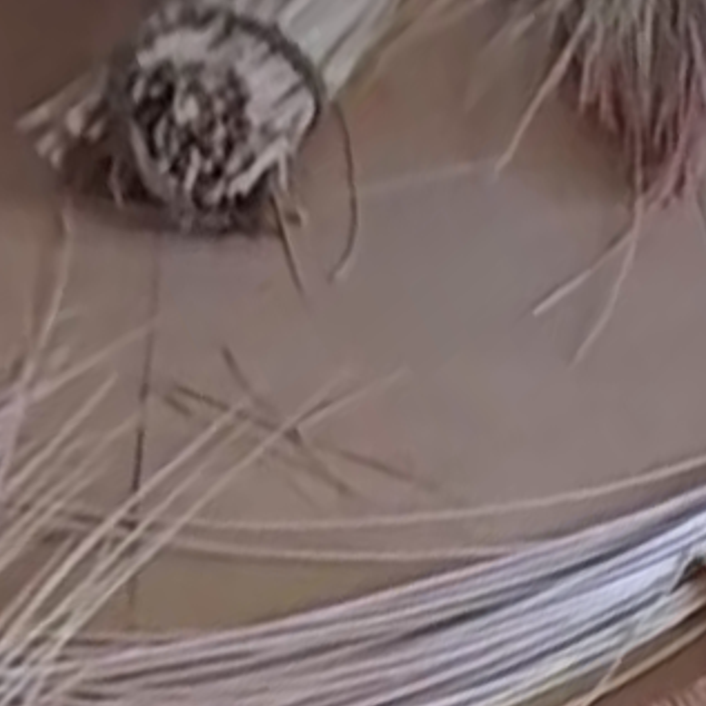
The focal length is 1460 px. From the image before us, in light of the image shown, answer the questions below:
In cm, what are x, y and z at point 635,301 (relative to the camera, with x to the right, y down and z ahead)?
(27.9, -5.0, 143.8)

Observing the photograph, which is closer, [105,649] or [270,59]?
[105,649]

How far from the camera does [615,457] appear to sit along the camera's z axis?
50.55 inches

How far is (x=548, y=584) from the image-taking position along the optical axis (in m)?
1.160

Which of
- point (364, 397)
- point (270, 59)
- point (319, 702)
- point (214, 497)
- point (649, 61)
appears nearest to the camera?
point (319, 702)

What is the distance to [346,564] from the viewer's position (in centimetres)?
117.3

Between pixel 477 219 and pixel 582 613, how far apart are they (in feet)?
1.680

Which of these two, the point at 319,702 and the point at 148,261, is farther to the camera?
the point at 148,261

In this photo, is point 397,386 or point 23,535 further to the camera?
point 397,386

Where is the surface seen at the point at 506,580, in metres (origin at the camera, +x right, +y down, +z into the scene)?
(0.124, 0.183, 1.164)

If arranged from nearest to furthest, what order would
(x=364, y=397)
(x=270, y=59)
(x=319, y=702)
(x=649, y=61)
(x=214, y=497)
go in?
(x=319, y=702) → (x=214, y=497) → (x=364, y=397) → (x=270, y=59) → (x=649, y=61)

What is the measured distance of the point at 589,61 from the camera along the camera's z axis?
168.2 cm

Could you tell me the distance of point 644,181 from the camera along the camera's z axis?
1559mm

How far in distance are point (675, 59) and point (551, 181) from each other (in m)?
0.290

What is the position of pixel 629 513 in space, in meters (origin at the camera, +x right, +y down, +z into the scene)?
(0.235, 0.136, 1.225)

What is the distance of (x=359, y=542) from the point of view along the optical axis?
1.199 meters

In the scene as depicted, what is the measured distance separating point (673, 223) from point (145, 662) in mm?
753

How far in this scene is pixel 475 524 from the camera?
122.6cm

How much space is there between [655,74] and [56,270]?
74.2 centimetres

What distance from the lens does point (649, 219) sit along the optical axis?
151.8 cm

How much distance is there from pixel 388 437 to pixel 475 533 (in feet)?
0.450

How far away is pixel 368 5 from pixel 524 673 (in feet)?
2.860

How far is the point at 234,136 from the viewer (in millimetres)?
1441
